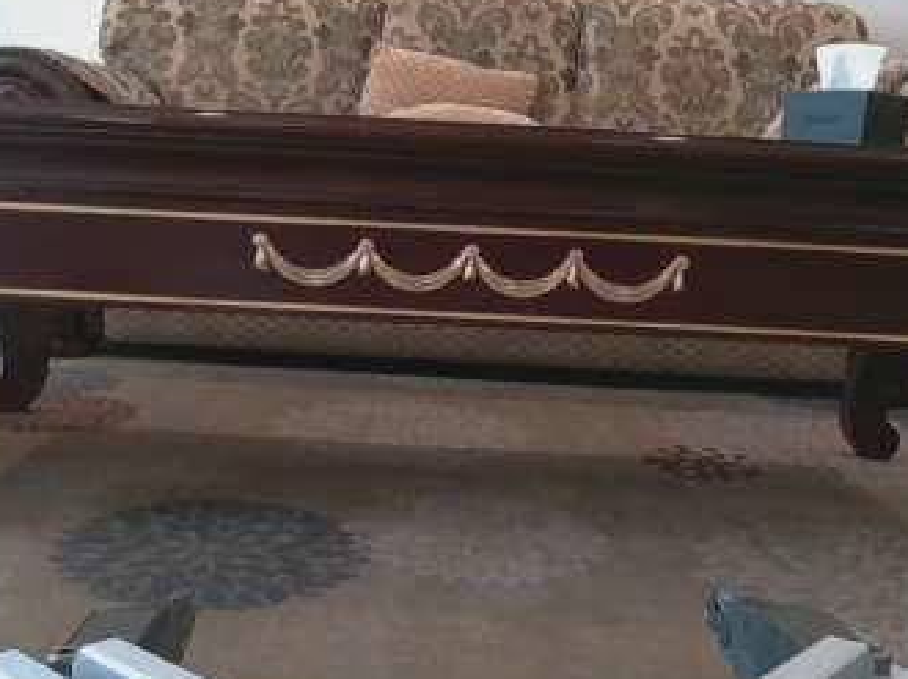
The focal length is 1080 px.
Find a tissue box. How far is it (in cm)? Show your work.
Position in the image: (815, 116)
Edges: (785, 119), (906, 119)
Size in the image = 906 − 785 = 121 px
Real size ≈ 15.2 cm
Depth = focal length × real size ÷ size in the image = 1080 × 15.2 ÷ 121 = 135.7 cm
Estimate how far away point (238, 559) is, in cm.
126.6
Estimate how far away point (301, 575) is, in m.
1.23
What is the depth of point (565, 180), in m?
1.10
